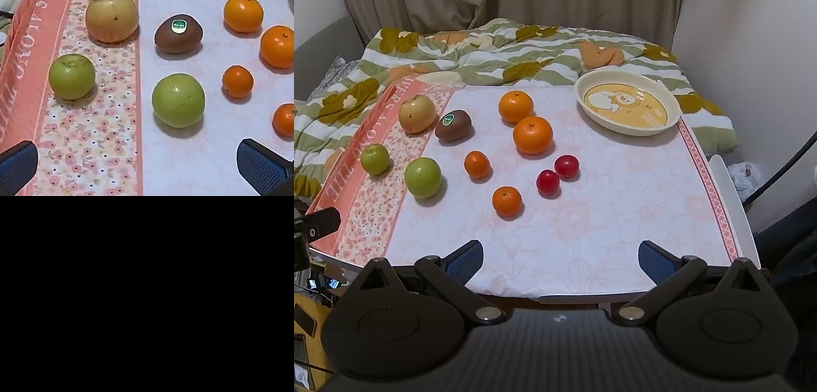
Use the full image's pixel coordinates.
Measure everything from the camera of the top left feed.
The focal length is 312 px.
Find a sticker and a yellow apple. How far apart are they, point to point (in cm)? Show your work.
Sticker: pixel (178, 25), depth ≈ 38.9 cm
Yellow apple: pixel (111, 16), depth ≈ 39.5 cm
Difference across the image ≈ 8.7 cm
Depth difference = 39.5 - 38.9 = 0.6 cm
Distance = √(difference across the image² + depth difference²) = √(8.7² + 0.6²) = 8.7 cm
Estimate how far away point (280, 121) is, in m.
0.311
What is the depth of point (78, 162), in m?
0.306
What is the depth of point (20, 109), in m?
0.350
